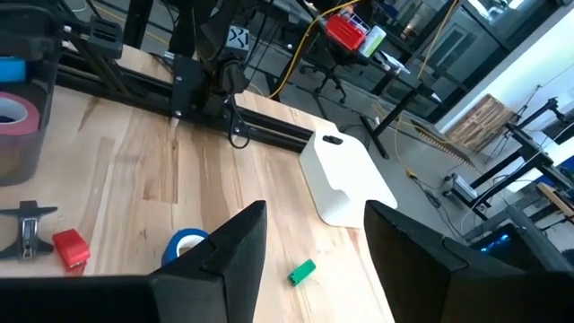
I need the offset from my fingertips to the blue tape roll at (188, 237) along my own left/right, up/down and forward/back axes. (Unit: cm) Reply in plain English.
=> Relative to the gripper's fingertips, the blue tape roll at (188, 237) is positioned 13.3 cm left, 14.7 cm down and 19.0 cm forward.
